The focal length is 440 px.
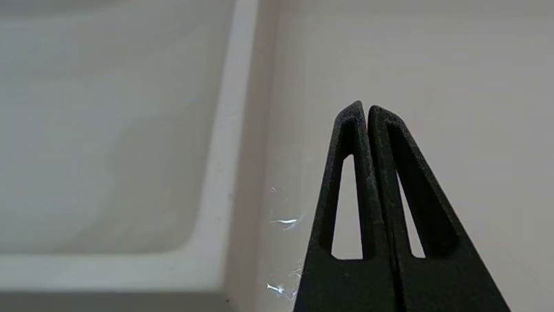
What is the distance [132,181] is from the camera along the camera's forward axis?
1.098 feet

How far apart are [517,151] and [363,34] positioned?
0.480ft

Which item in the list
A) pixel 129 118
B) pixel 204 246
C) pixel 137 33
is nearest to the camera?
pixel 204 246

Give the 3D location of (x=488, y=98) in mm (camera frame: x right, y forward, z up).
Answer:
(152, 299, 42)

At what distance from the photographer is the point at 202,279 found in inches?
7.75

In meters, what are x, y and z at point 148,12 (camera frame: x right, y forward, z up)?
(-0.117, 0.422, 0.133)

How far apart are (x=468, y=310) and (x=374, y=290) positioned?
0.015m

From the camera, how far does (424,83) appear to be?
0.311m

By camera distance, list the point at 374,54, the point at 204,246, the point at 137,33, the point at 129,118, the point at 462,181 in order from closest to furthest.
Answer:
the point at 204,246
the point at 462,181
the point at 374,54
the point at 129,118
the point at 137,33

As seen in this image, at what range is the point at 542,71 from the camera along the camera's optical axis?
0.306 m

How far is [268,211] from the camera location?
276 mm

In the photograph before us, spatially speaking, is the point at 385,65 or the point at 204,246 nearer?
the point at 204,246

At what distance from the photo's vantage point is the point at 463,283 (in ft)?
0.235

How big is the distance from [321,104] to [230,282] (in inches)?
5.87

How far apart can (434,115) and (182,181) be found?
0.182 meters

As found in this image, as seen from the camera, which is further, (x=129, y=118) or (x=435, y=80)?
(x=129, y=118)

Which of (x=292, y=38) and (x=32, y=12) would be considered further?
(x=32, y=12)

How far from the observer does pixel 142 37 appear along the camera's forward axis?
411 millimetres

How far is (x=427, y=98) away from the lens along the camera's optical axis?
0.304 meters

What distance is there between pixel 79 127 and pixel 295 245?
21.5cm

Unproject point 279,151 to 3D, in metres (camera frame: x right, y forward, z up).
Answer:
(0.003, 0.296, 0.003)

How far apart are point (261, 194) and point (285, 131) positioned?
48mm

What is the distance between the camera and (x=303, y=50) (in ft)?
1.107
